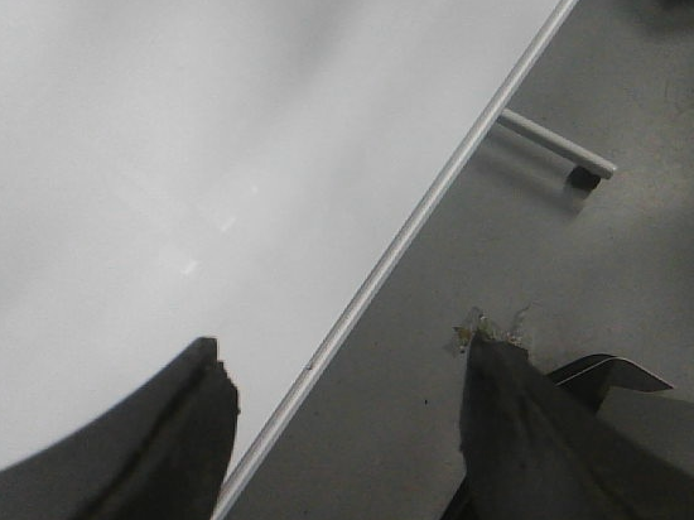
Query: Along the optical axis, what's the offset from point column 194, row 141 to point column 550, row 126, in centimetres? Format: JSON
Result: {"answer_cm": 91.6}
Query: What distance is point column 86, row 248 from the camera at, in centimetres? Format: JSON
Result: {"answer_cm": 30.8}
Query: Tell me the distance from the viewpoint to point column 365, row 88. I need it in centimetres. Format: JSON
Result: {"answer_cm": 40.3}
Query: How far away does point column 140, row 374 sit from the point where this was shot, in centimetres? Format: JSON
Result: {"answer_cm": 34.9}
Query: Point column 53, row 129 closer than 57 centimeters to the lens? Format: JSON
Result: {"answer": true}
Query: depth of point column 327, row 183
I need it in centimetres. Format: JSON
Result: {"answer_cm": 40.4}
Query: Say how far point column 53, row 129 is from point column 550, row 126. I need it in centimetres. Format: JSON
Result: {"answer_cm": 112.8}
